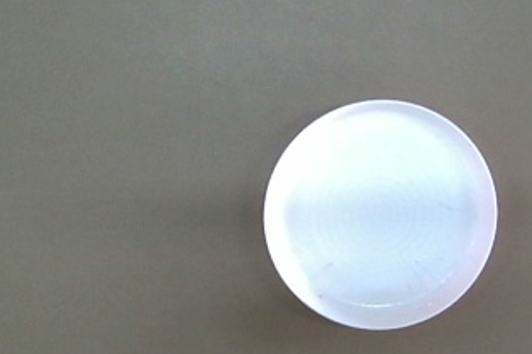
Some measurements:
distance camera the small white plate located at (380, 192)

0.531 meters

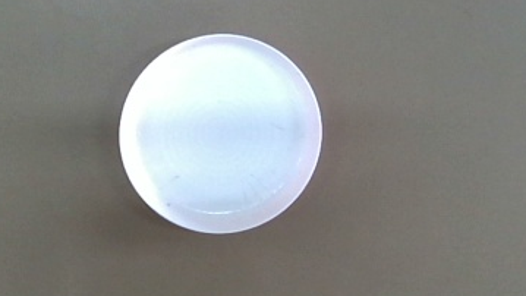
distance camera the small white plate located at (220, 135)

0.533 meters

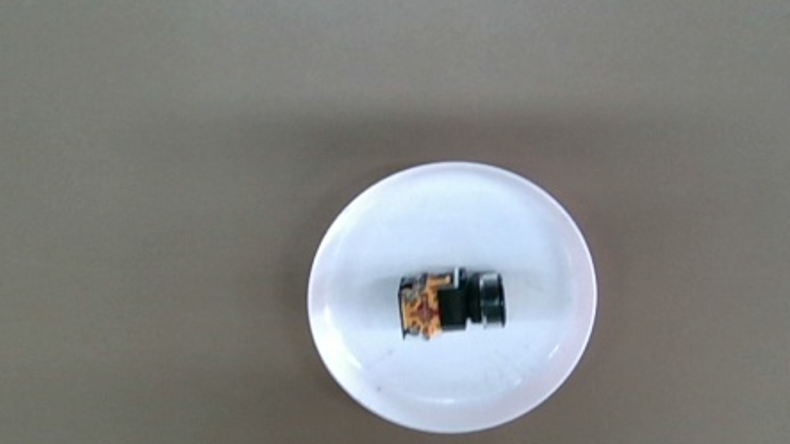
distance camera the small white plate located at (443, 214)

0.442 meters

